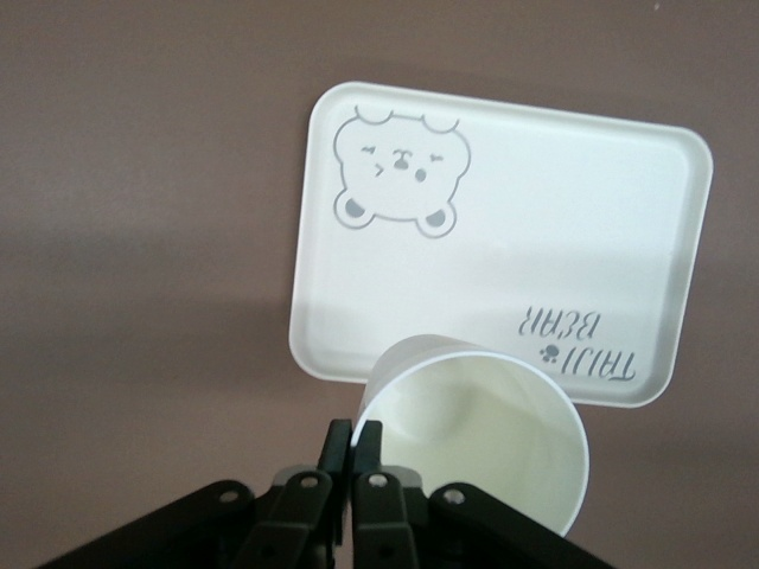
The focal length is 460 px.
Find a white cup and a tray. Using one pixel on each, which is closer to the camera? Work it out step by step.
White cup: at (472, 415), depth ≈ 22.1 cm
Tray: at (517, 230), depth ≈ 35.7 cm
Compare the depths: 22.1 < 35.7
Answer: white cup
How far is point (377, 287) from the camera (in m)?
0.356
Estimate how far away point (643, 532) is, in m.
0.398
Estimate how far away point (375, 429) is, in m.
0.153
